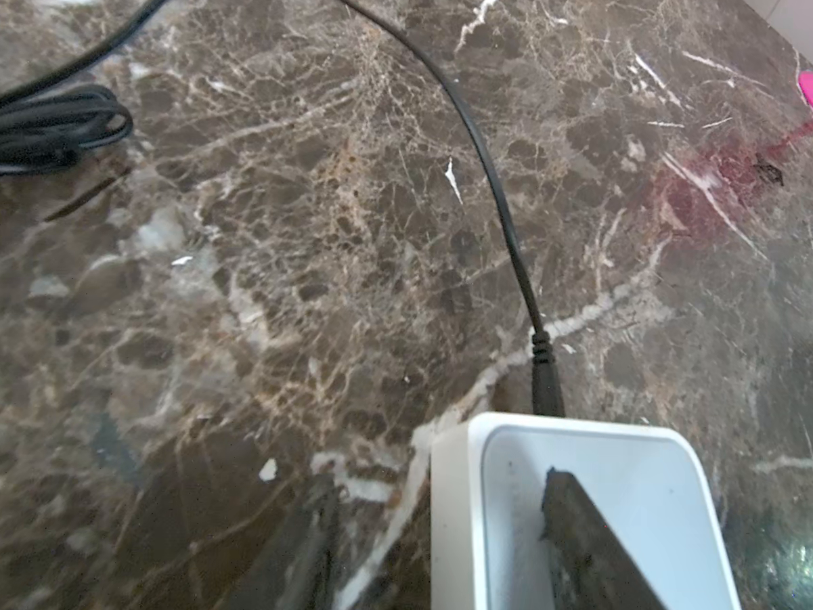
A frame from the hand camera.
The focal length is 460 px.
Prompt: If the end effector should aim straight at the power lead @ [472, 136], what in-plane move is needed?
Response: Right: 0.015 metres / up: 0.042 metres.

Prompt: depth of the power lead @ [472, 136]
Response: 0.178 metres.

